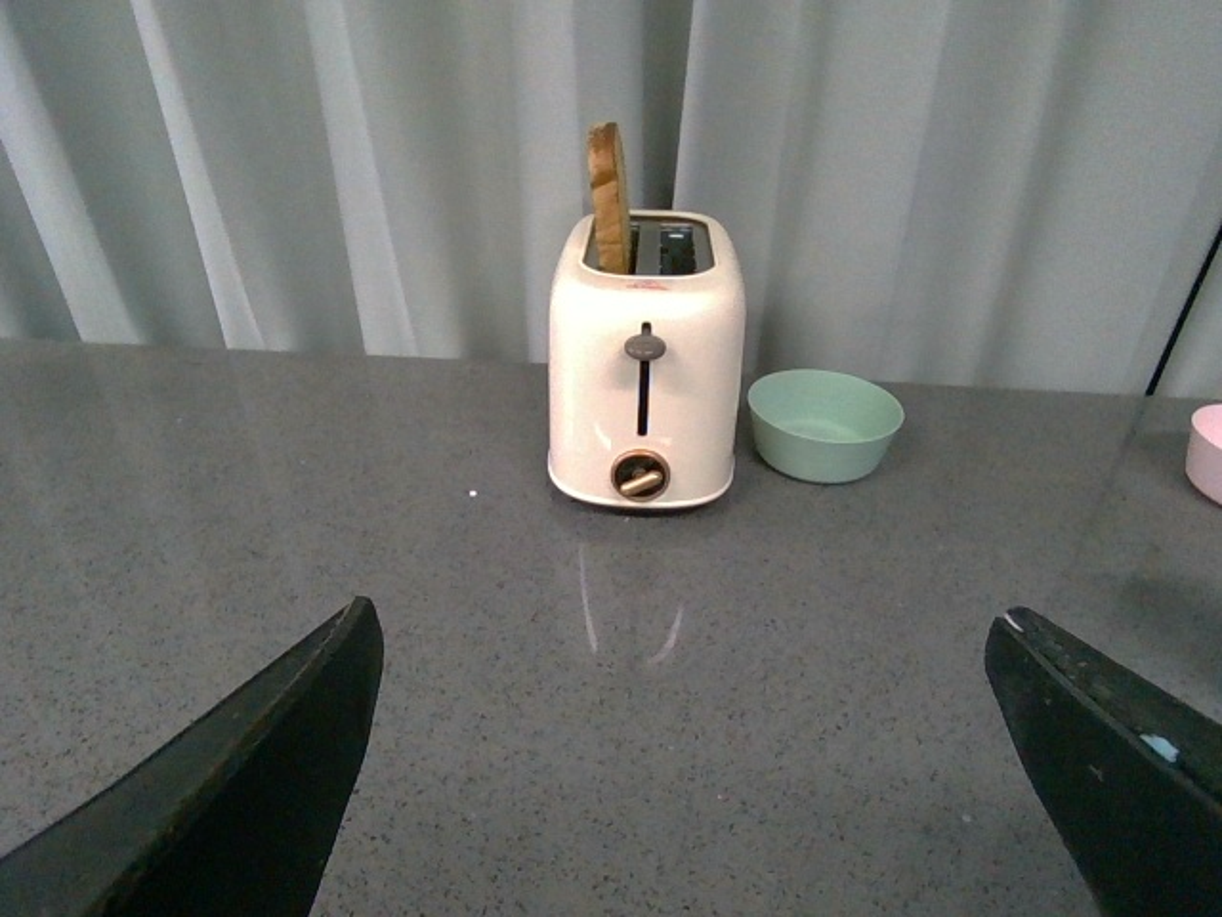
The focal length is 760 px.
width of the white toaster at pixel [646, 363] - 12 centimetres.
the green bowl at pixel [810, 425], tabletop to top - 5 centimetres.
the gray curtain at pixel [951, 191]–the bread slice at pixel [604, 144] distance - 34 centimetres.
